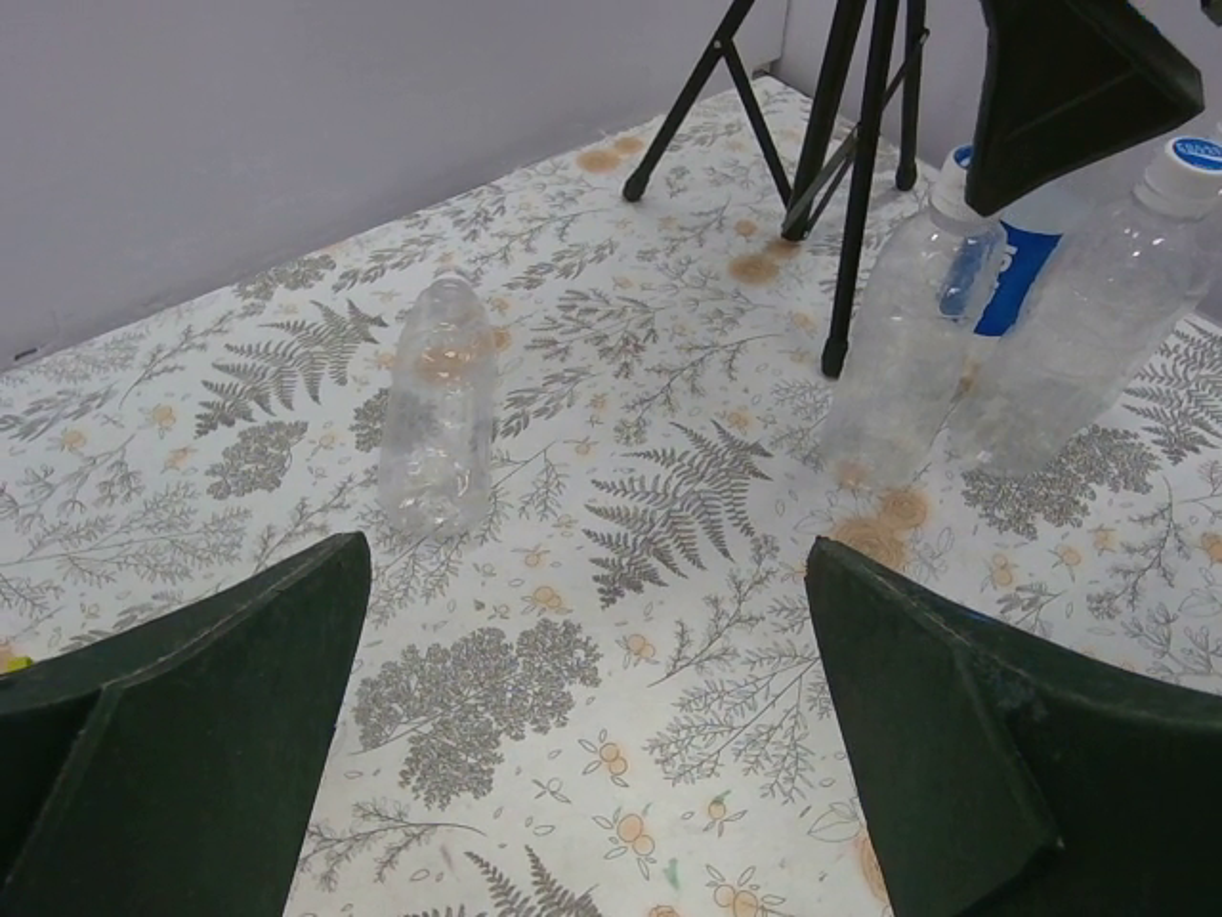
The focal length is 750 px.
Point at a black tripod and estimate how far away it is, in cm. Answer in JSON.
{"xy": [816, 176], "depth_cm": 57.2}
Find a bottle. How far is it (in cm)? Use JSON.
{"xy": [1131, 276], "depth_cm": 35.6}
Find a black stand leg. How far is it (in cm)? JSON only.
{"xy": [718, 52], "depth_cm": 53.7}
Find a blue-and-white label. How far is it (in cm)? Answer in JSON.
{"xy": [1028, 249], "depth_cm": 41.8}
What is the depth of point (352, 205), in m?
0.64
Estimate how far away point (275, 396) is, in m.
0.52
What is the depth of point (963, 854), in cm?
8.8
